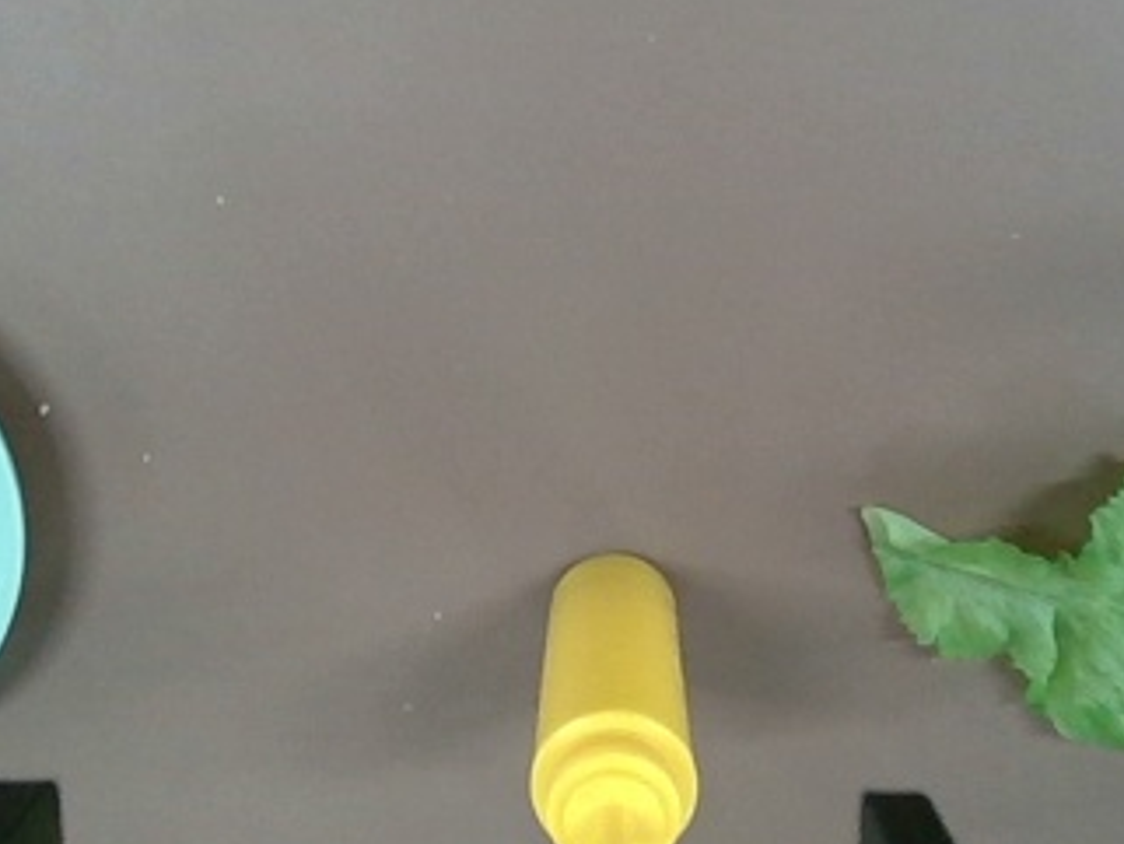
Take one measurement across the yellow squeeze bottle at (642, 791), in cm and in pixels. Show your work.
True span ≈ 4.6 cm
Endpoints: (540, 822), (698, 775)
Span in the image = √((698 − 540)² + (822 − 775)²) = 165 px
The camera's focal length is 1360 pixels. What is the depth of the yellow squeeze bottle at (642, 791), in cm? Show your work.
Depth = focal length × true span ÷ span in the image = 1360 × 4.6 ÷ 165 = 37.9 cm
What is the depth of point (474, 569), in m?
0.517
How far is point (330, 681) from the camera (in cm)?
52.8
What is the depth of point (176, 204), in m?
0.492
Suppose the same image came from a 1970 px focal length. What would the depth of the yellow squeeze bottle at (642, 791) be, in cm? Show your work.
Depth = focal length × true span ÷ span in the image = 1970 × 4.6 ÷ 165 = 54.9 cm
